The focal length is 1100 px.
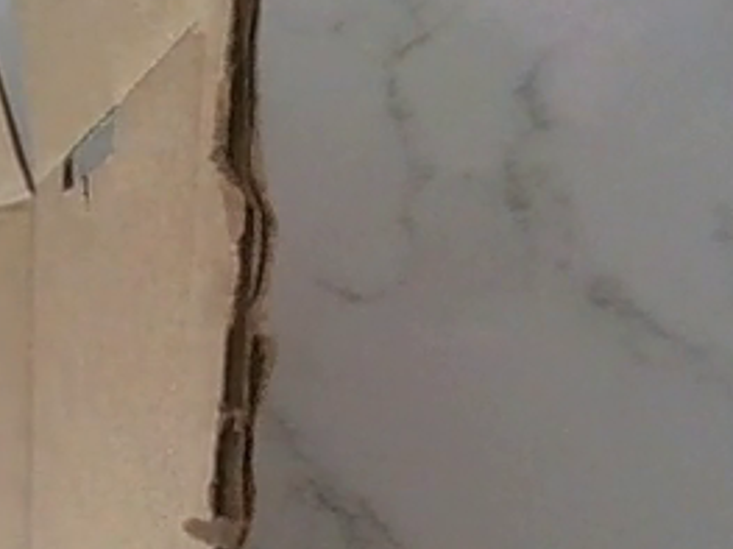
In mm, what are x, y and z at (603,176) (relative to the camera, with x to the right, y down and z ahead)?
(52, -21, 261)

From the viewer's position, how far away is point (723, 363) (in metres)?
0.241

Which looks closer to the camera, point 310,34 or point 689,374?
point 689,374

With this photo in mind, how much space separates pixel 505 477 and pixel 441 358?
0.107ft

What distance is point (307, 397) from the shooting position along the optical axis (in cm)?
28.1

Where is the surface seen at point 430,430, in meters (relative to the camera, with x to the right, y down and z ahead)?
(0.015, 0.037, 0.265)

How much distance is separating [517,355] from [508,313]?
0.033 feet

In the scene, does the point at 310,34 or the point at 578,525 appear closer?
the point at 578,525

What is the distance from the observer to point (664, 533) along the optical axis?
0.781ft

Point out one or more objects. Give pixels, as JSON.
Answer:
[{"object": "box", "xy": [218, 480]}]

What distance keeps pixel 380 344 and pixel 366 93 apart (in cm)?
6.5

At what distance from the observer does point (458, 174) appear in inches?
10.88

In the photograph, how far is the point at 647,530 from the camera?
0.786ft

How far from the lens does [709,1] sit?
25.9 centimetres

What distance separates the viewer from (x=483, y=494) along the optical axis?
0.256m

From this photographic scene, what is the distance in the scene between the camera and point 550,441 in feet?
0.828
